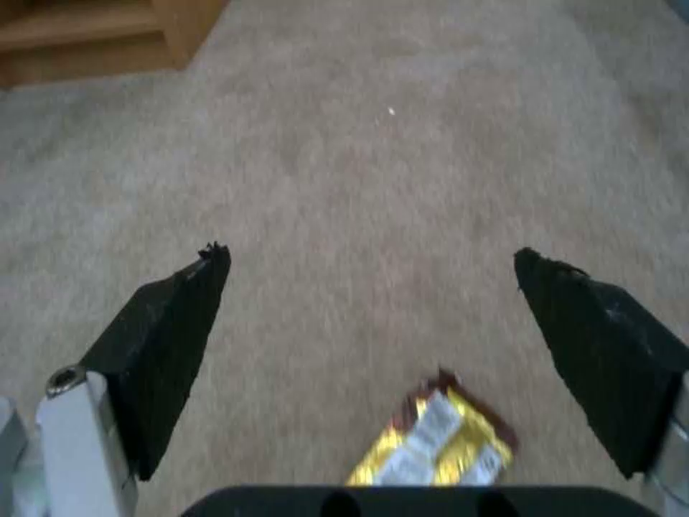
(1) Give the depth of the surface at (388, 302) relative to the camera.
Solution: About 0.321 m from the camera.
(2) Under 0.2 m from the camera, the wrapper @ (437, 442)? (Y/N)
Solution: N
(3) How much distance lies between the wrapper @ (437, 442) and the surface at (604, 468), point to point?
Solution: That's roughly 0.108 m.
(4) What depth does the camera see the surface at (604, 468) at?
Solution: 0.231 m from the camera.
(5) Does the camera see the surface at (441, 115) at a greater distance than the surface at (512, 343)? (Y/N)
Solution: Y
